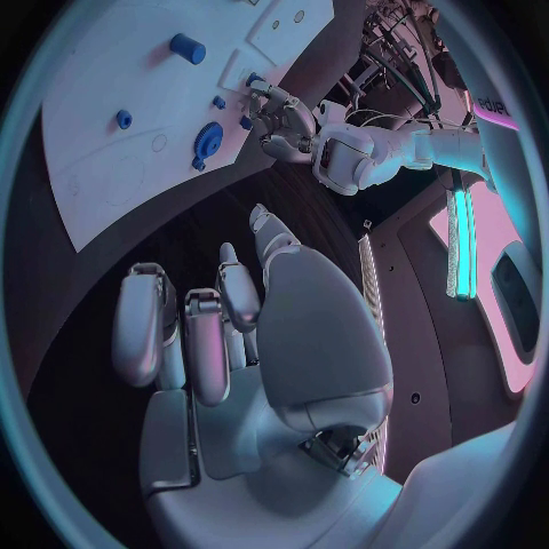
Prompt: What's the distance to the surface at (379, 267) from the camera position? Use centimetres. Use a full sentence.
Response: From the viewpoint of this photo, the surface at (379, 267) is 180 cm away.

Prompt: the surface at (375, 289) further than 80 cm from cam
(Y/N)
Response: Y.

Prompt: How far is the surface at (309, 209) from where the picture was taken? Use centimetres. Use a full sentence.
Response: The z-distance from the camera to the surface at (309, 209) is 158 cm.

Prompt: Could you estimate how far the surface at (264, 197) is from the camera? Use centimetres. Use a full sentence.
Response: The depth of the surface at (264, 197) is 103 cm.

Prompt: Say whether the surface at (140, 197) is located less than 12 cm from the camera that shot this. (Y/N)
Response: N.

